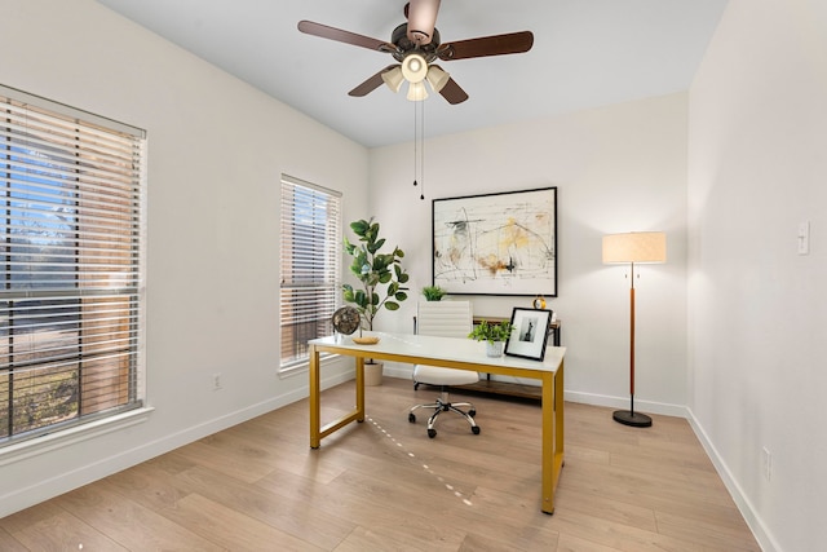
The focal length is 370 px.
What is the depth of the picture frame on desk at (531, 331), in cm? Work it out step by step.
Endpoints: (533, 308), (523, 358)
Real size: about 29.5 cm
Size in pixels = sqrt((533 - 523)^2 + (358 - 308)^2) = 51 px
Distance from the camera = focal length * real size / size in pixels = 370 * 29.5 / 51 = 214.0 cm
